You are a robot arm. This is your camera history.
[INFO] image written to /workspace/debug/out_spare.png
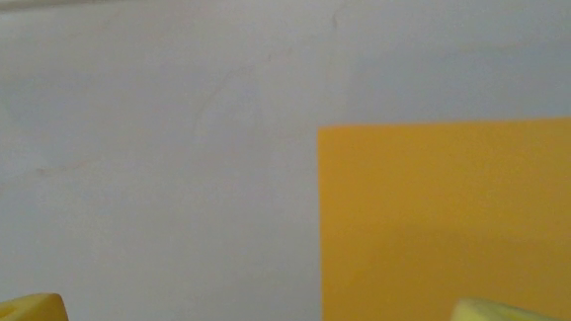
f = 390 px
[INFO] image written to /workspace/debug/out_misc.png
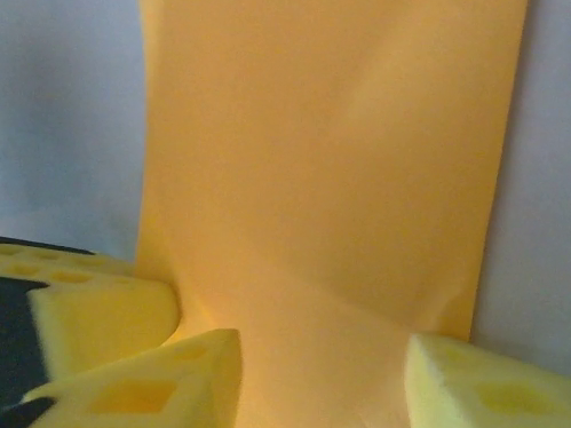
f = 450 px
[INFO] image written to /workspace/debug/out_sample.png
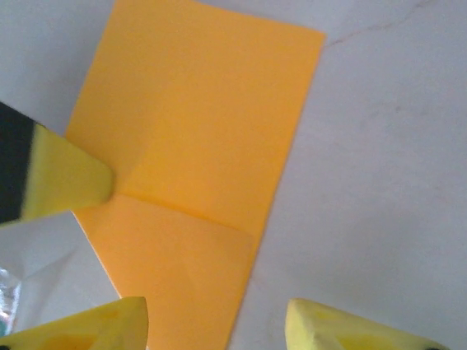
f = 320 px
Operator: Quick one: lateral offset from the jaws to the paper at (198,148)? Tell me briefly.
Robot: 0.9 centimeters to the left, approximately.
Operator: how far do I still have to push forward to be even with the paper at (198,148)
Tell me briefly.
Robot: Still 8.6 centimeters.
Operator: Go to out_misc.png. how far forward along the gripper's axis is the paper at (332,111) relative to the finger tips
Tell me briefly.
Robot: The paper at (332,111): 2.6 centimeters.
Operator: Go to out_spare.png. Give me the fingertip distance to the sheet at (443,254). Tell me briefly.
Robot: 13.2 centimeters.
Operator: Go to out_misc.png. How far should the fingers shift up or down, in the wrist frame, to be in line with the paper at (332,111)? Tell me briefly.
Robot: A correction of 4.4 centimeters up.
